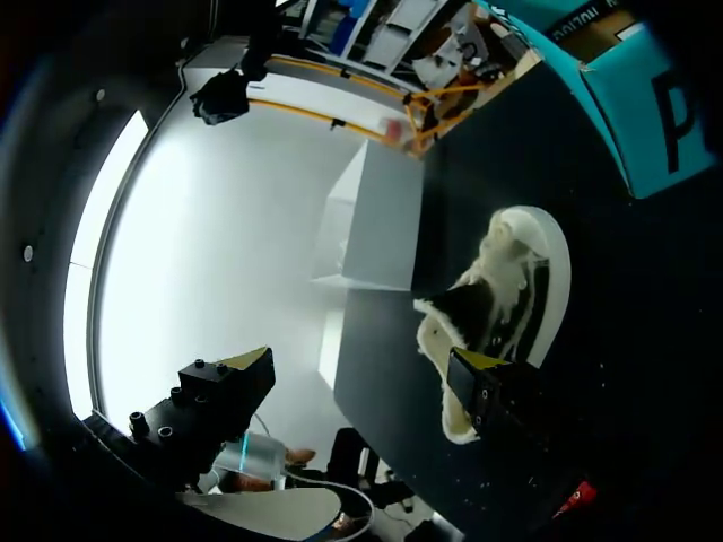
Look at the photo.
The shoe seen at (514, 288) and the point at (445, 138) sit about 38.5 cm from each other.
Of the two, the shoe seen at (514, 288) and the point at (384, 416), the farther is the point at (384, 416).
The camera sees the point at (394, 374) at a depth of 43.0 cm.
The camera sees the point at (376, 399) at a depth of 46.6 cm.
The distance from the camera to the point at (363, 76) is 164.8 cm.
